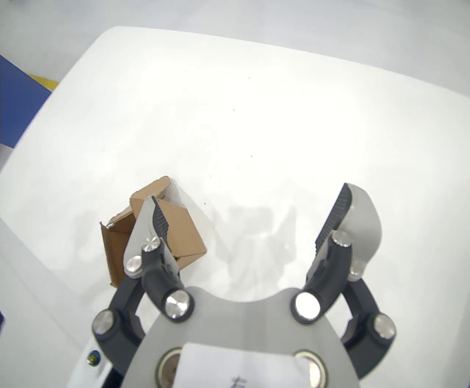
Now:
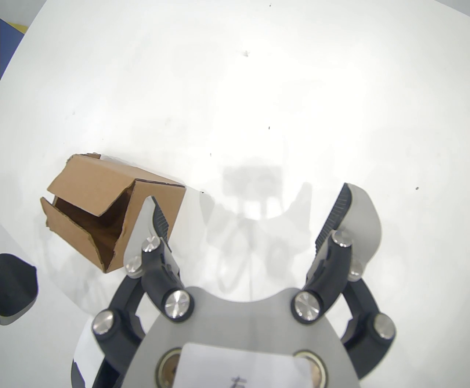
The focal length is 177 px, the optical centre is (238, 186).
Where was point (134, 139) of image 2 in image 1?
[152, 167]
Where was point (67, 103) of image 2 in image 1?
[97, 142]
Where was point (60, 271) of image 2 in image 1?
[79, 278]
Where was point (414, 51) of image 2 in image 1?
[342, 101]
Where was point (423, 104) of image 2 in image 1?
[351, 135]
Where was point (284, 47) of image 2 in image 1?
[256, 105]
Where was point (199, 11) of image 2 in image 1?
[198, 82]
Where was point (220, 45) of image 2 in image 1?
[213, 104]
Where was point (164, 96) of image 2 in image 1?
[175, 138]
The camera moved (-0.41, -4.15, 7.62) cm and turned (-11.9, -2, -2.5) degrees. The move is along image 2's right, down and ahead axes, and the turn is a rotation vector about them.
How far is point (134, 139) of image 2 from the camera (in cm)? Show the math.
Same point in image 1: (152, 167)
Lens distortion: small
Without the rotation = (152, 167) rotated by (11.9, 2, 2.5) degrees = (157, 125)
Parallax in x = 157 - 134 = 23 px
Pixels from centre = 157 - 238 = -81 px
Depth = (focal length × move right - pixels from centre × move ahead) / parallax = (177 × (-0.41) - (-81) × 7.62) / 23 = (-72.57 - (-617.22)) / 23 = 544.65 / 23 = 23.7 cm
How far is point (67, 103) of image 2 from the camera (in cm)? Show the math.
Same point in image 1: (97, 142)
Lens distortion: too large to triangulate
Estimated depth ≈ 26.3 cm
